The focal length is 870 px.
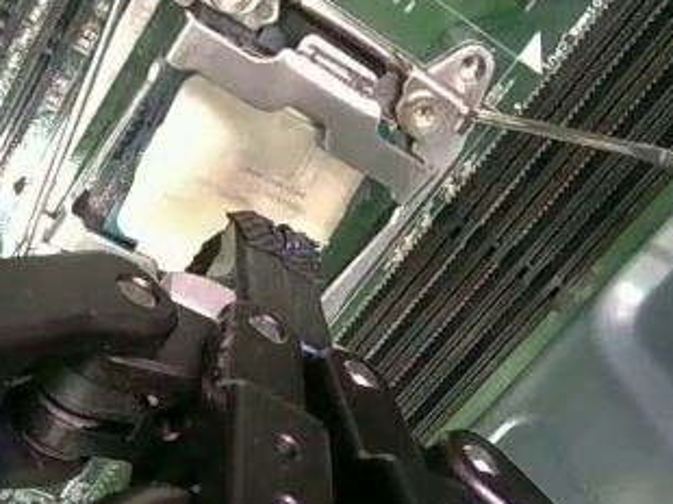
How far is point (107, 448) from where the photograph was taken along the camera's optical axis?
10.5 centimetres

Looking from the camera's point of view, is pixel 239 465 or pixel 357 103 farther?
pixel 357 103

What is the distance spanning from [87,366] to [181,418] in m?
0.02

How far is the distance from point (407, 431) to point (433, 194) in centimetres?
8.7

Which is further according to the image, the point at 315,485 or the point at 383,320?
the point at 383,320

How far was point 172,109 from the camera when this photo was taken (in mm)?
169

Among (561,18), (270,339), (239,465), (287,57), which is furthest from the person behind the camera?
(561,18)

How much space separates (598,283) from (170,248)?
0.10m

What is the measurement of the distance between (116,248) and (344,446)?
89 millimetres

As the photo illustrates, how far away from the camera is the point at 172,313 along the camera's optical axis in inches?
4.39

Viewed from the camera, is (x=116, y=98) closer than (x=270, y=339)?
No

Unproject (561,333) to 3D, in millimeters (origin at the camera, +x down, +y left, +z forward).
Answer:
(20, -54, 221)

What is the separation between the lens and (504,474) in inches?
4.78

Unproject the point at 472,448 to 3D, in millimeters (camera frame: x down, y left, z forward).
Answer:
(28, -19, 124)

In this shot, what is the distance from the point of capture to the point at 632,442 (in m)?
0.19

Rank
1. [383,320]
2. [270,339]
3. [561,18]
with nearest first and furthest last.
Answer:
[270,339], [561,18], [383,320]

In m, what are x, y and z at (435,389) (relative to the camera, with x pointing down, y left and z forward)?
(0.035, -0.024, 0.221)

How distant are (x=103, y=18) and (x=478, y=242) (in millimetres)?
95

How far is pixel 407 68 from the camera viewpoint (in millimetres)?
179

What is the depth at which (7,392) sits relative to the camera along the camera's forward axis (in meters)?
0.10

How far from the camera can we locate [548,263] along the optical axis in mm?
211

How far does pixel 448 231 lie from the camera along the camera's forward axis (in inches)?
7.86

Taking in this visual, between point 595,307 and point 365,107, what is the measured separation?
84 millimetres
